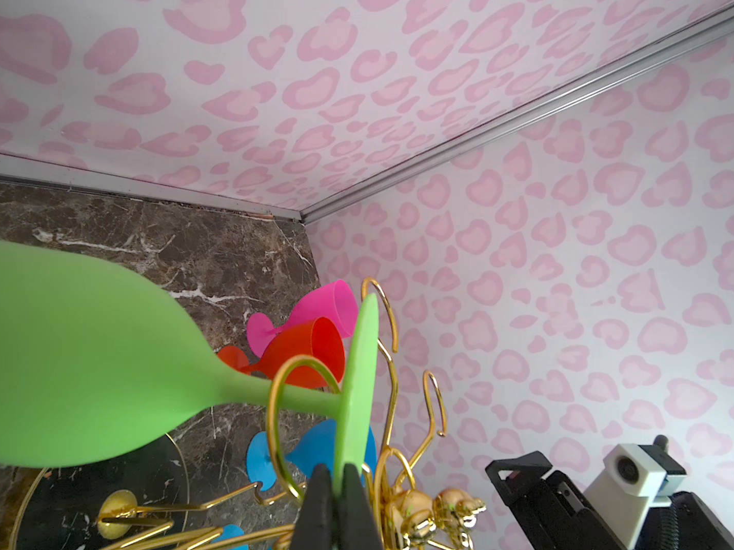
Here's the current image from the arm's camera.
Prompt: Distance of the surface at (688, 276) from the lens?
Response: 27.3 inches

Prompt: What's the distance between the surface at (688, 276) and the surface at (715, 268)?
Response: 1.5 inches

Prompt: Tell me the distance from the viewpoint to the surface at (612, 271).
Response: 28.6 inches

Prompt: Hey, which is nearer the camera, the surface at (715, 268) or the surface at (244, 86)?
Response: the surface at (244, 86)

